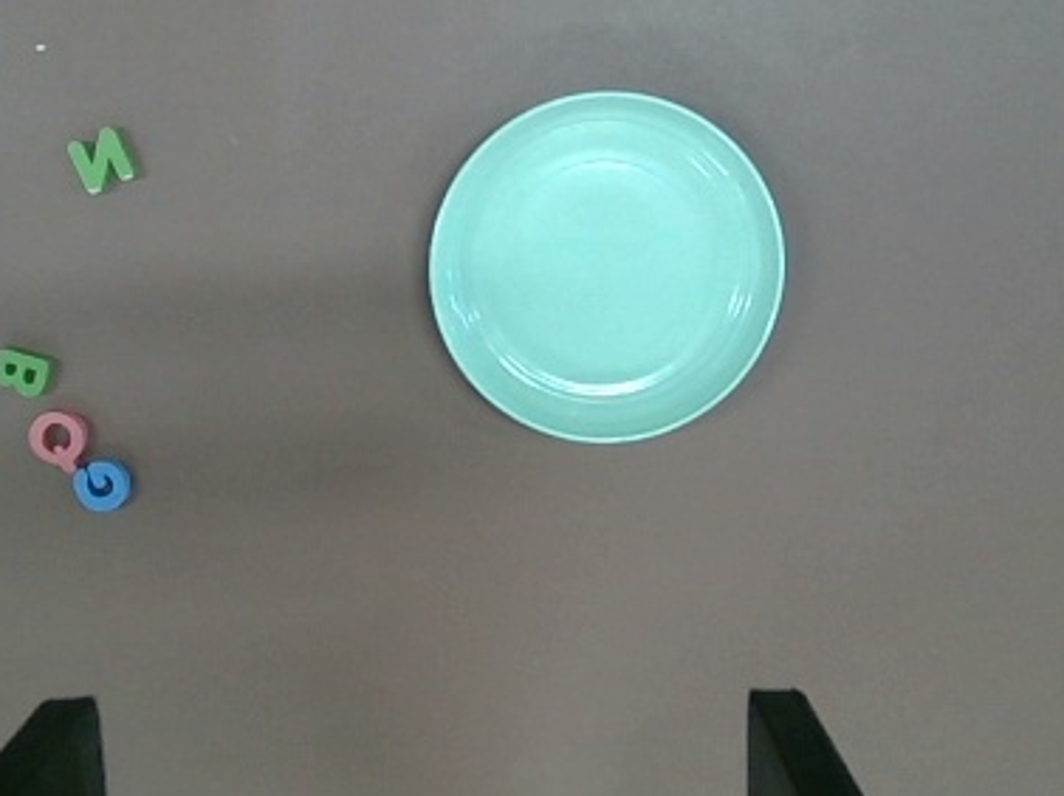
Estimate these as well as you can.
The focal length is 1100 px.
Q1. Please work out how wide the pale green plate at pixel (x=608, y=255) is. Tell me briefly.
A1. Approximately 19.7 cm.

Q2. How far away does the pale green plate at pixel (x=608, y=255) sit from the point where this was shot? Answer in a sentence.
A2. The depth is 62.9 cm.

